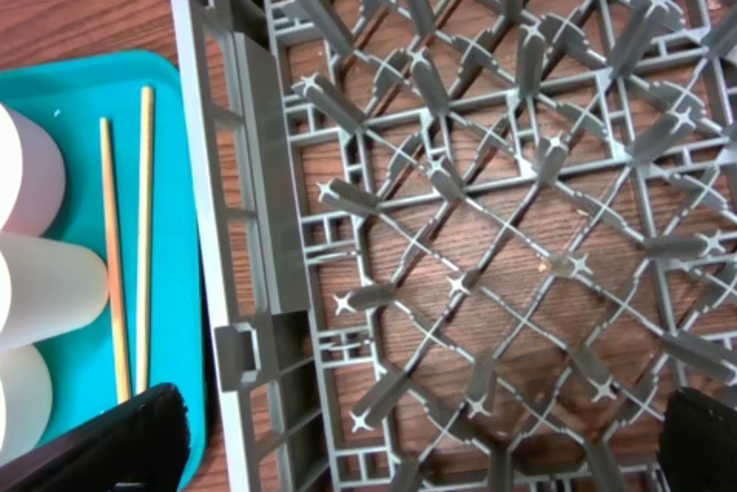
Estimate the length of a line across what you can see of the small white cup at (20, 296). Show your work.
Actual span ≈ 6.3 cm
Opposite edges: (20, 236), (20, 346)
Span in pixels = 346 − 236 = 110 px
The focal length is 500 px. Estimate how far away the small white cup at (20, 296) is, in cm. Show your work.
Depth = focal length × actual span / span in pixels = 500 × 6.3 / 110 = 28.6 cm
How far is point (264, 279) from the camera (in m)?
0.26
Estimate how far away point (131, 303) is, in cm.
34.6
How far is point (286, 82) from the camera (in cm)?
32.6
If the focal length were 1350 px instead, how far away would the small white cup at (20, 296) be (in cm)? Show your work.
Depth = focal length × actual span / span in pixels = 1350 × 6.3 / 110 = 77.3 cm
